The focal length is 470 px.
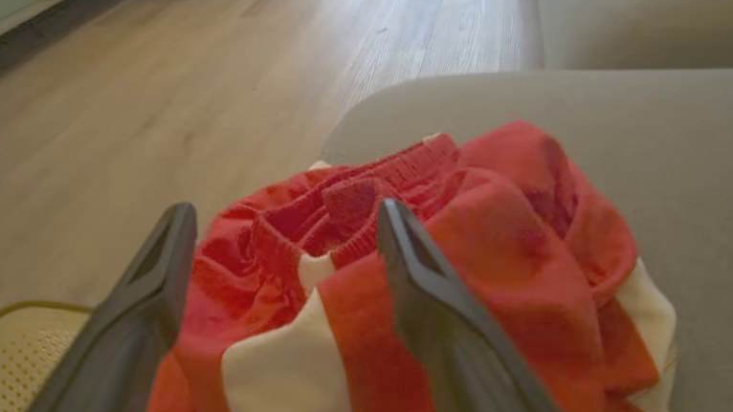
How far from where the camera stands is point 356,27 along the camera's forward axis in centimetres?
147.2

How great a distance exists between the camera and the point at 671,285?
242 millimetres

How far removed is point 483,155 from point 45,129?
1.386 metres

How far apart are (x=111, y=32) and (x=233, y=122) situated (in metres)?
1.055

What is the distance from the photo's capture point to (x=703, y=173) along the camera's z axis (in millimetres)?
294

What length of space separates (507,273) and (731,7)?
539mm

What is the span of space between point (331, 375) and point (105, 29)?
2117 mm

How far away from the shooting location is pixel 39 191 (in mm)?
972

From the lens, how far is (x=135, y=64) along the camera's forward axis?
1.455m

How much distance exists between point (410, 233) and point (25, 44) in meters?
2.367

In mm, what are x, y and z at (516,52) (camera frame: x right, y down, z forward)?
(376, -394, 1240)

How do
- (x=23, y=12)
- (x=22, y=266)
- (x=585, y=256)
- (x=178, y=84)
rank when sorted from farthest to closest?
(x=23, y=12)
(x=178, y=84)
(x=22, y=266)
(x=585, y=256)

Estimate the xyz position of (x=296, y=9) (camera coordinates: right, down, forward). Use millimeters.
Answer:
(-252, -725, 1656)

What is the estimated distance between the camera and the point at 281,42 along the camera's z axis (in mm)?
1449

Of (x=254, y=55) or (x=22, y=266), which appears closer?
(x=22, y=266)

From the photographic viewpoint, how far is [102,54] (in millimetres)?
1562

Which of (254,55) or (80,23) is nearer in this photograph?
(254,55)

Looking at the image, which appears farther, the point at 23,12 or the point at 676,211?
the point at 23,12

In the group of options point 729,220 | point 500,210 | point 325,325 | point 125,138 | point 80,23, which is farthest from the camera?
point 80,23

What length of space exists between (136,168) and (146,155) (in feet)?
0.172

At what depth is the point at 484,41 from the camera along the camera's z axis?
4.267 feet

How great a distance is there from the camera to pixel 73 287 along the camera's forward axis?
75.8 centimetres

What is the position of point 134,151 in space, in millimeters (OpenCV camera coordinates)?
(-565, -133, 1066)
